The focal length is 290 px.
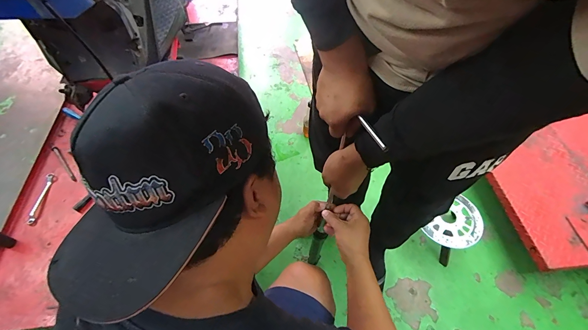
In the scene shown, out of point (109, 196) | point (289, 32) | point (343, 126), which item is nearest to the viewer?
point (109, 196)

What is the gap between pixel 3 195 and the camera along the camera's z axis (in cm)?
119.3

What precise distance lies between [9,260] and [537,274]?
1.677 m

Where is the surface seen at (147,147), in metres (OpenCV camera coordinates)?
(-0.116, -0.014, 0.226)

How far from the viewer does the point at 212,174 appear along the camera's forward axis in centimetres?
25.3

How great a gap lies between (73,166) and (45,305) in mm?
473

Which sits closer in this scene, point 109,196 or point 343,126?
point 109,196

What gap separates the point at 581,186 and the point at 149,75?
56.07 inches

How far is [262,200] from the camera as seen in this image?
1.048 feet

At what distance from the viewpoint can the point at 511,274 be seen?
0.985m

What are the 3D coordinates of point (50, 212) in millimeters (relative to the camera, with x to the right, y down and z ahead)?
(-805, 158, 945)

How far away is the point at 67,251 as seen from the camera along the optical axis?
290 millimetres

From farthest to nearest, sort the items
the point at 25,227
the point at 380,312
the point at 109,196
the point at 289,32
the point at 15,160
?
the point at 289,32 → the point at 15,160 → the point at 25,227 → the point at 380,312 → the point at 109,196

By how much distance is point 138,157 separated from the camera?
0.747 ft

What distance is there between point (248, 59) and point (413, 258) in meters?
1.311

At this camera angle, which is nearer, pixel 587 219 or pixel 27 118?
pixel 587 219

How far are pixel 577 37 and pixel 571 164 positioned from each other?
127.2 centimetres

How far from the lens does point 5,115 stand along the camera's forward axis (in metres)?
1.399

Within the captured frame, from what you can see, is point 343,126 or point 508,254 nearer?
point 343,126

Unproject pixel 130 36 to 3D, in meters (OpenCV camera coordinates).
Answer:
(-0.489, -0.385, 0.856)

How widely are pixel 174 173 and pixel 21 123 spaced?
5.427ft

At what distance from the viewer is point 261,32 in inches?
69.92

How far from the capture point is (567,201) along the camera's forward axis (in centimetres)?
101.2
